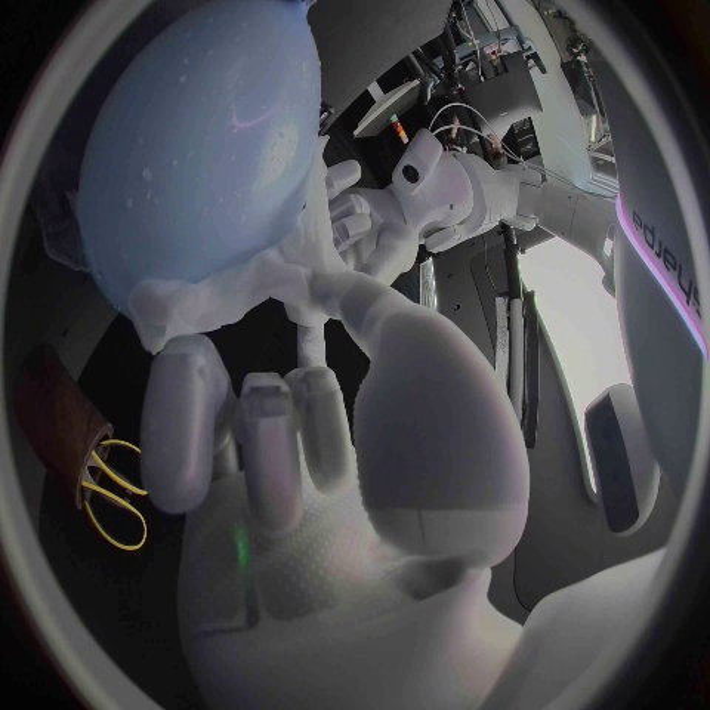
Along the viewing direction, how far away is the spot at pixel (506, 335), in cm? 49.0 cm
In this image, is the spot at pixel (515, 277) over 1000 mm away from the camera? no
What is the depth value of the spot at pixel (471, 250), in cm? 219.7 cm
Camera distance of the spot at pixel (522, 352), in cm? 44.7 cm
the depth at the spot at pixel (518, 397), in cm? 43.1 cm
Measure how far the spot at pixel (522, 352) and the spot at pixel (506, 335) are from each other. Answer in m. 0.067 m
